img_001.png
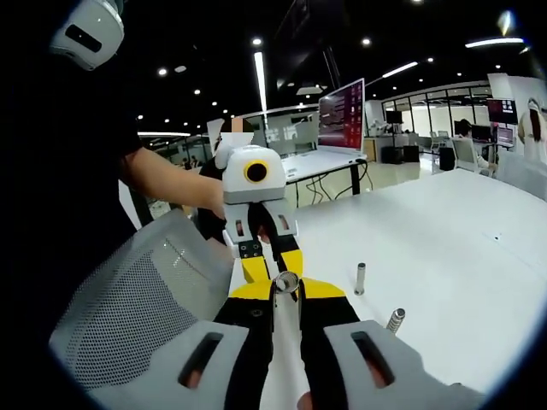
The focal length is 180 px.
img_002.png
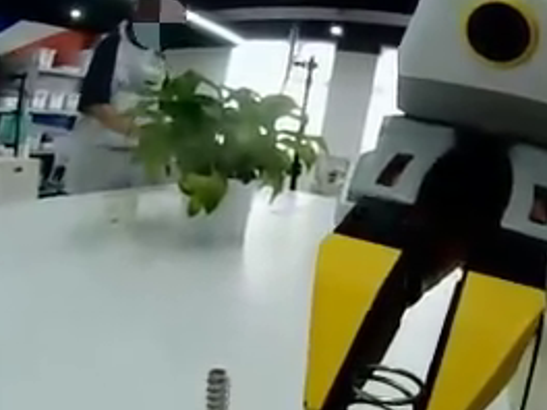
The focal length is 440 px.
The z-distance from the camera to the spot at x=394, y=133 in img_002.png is 162 mm.
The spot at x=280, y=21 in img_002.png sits 5459 mm from the camera.
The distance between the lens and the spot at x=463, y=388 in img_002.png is 74 mm.
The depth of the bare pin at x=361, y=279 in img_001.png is 222 mm.
